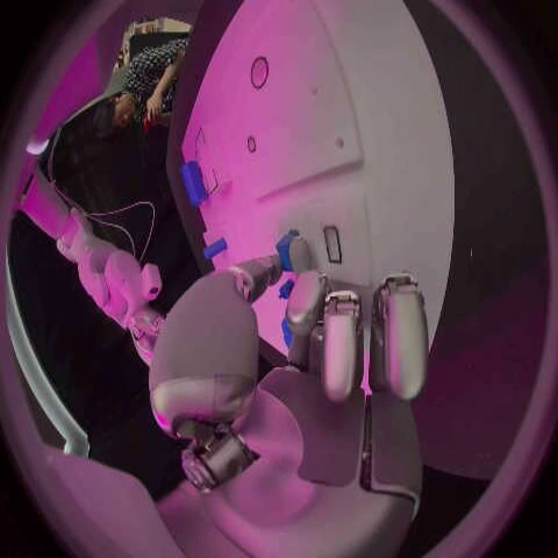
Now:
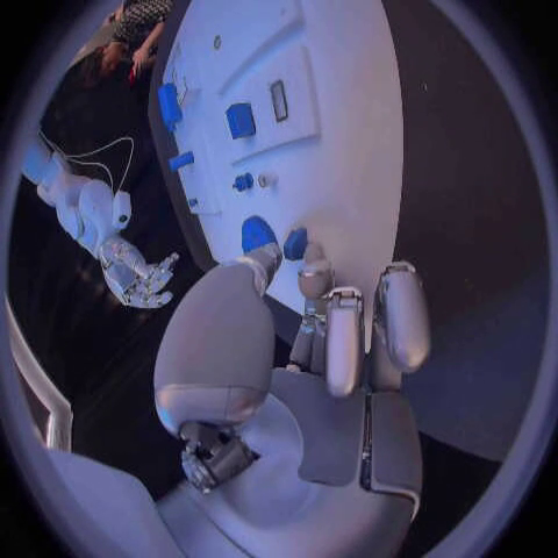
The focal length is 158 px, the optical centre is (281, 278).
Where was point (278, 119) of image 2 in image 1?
[330, 259]
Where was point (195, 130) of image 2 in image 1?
[227, 219]
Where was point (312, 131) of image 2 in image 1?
[365, 283]
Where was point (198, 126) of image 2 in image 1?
[230, 216]
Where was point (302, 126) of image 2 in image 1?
[356, 276]
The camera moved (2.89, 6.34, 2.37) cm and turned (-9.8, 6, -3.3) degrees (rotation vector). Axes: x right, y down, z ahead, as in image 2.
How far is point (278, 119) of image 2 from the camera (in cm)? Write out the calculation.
In image 1: (330, 259)
Lens distortion: small
Without the rotation = (330, 259) rotated by (9.8, -6, 3.3) degrees = (315, 234)
Parallax in y = 234 − 119 = 115 px
Pixels from centre = 234 − 278 = -44 px
Depth = (focal length × move down − pixels from centre × move ahead) ÷ parallax = (158 × 6.34 − (-44) × 2.37) ÷ 115 = (1001.72 − (-104.28)) ÷ 115 = 1106 ÷ 115 = 9.6 cm
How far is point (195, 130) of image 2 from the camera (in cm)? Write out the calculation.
In image 1: (227, 219)
Lens distortion: too large to triangulate
Depth by eye ≈ 17.5 cm
